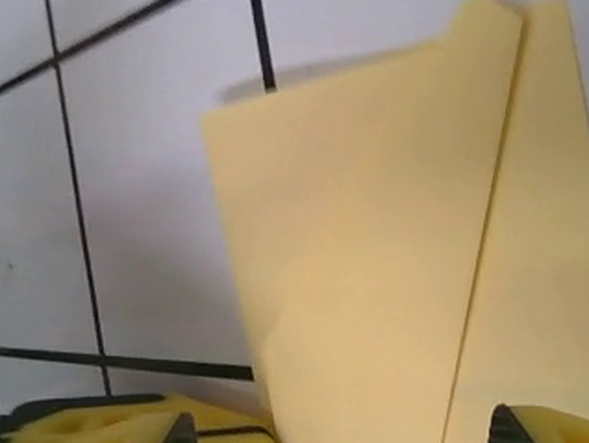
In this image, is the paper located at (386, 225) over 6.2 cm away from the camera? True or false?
true
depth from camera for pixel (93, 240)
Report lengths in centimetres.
about 24.0 cm
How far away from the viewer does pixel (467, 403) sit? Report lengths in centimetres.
about 14.3 cm
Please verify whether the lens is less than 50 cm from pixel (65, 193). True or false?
true
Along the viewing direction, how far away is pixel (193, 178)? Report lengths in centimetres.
about 19.7 cm
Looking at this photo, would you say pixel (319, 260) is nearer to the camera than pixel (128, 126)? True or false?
true
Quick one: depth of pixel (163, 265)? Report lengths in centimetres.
about 21.3 cm
